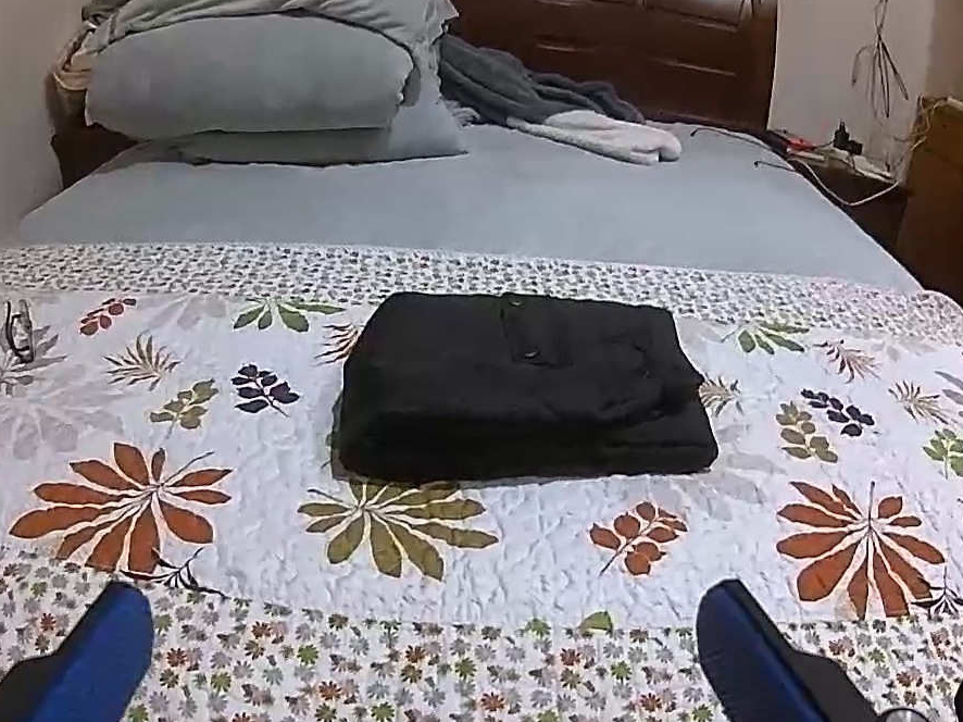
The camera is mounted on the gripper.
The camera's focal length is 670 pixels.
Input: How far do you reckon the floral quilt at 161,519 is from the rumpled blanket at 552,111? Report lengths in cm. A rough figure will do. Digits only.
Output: 143
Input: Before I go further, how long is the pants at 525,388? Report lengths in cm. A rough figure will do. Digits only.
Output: 33
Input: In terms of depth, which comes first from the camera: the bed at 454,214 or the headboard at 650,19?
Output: bed
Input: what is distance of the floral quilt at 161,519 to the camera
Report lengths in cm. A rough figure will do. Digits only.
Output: 48
